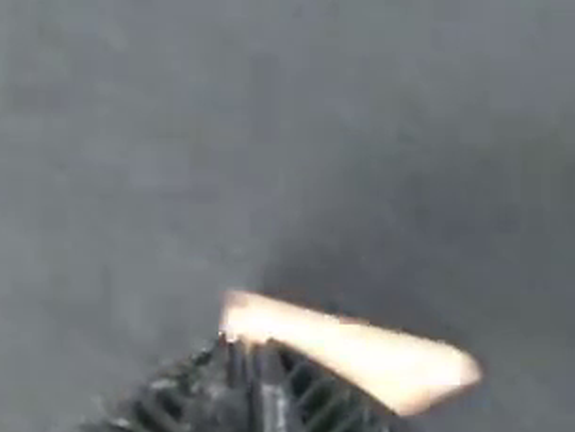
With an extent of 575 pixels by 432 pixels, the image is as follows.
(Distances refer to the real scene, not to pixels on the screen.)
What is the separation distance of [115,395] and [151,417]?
0.106ft

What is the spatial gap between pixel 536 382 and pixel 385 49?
5.7 cm

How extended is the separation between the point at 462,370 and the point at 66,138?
0.229 feet

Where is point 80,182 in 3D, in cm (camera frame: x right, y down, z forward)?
(-3.1, -0.5, 12.7)

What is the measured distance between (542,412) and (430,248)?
3.3cm

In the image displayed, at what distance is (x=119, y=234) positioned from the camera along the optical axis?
0.129 meters

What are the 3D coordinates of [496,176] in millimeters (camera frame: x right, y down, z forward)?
(31, -6, 126)

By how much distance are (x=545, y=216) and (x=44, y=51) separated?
7.6 centimetres

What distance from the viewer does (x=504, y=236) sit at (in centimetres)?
12.8

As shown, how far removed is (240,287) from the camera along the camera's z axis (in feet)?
0.428

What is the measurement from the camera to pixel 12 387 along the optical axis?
0.136 metres

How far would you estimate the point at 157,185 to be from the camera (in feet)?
0.416

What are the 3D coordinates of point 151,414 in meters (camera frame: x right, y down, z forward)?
(-0.017, 0.025, 0.106)

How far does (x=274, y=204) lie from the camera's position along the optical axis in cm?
12.7

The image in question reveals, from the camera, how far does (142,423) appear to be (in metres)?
0.105

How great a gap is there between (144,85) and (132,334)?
1.51 inches

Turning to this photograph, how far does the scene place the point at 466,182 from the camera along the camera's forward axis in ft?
0.413

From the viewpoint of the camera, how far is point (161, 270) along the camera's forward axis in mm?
130
